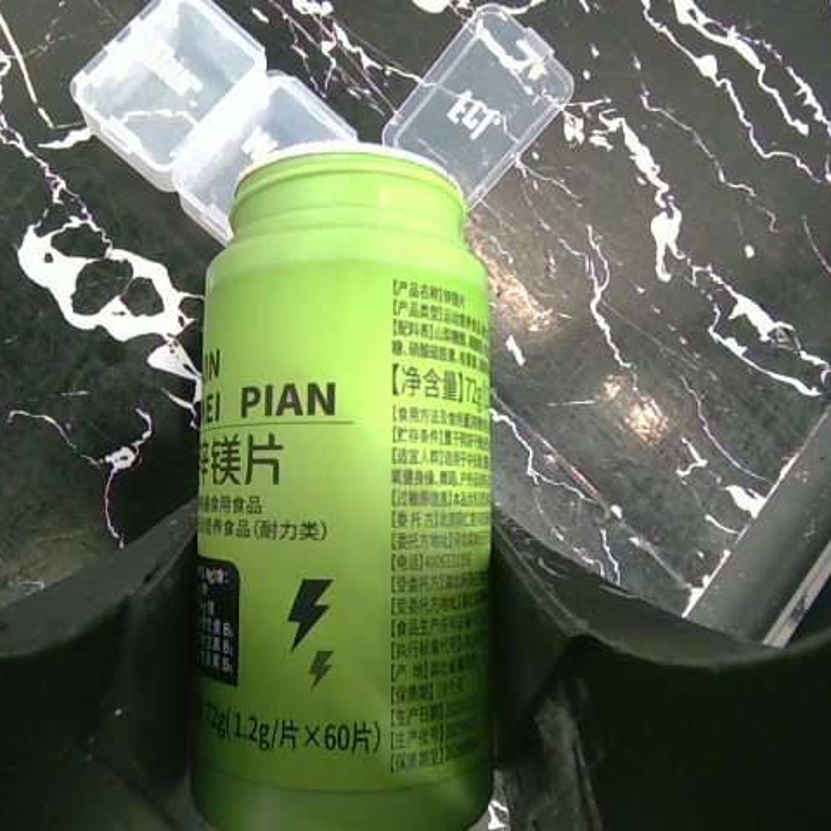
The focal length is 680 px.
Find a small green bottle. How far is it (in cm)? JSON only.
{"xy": [341, 468], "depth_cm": 9.3}
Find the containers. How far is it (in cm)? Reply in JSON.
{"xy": [250, 108], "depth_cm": 15.4}
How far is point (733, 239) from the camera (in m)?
0.207
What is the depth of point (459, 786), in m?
0.096
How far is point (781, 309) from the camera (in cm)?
20.9
